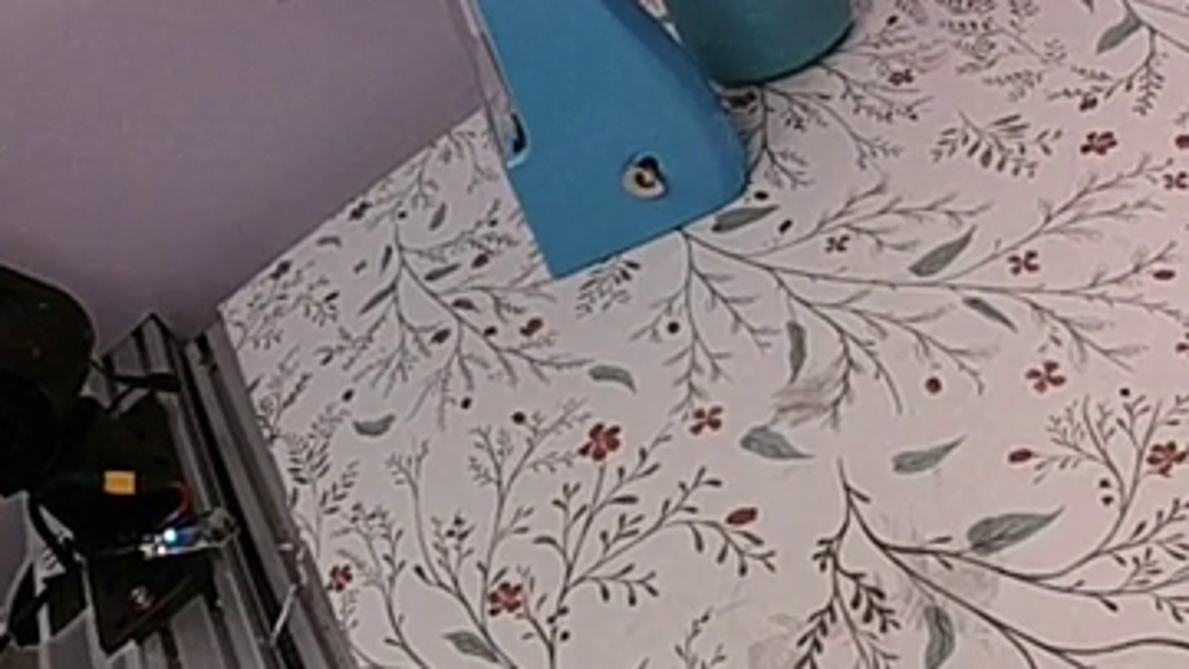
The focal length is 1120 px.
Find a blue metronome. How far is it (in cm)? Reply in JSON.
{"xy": [620, 146], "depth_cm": 50.9}
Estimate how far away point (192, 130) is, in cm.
70.5
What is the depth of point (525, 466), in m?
0.47
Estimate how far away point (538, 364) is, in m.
0.51
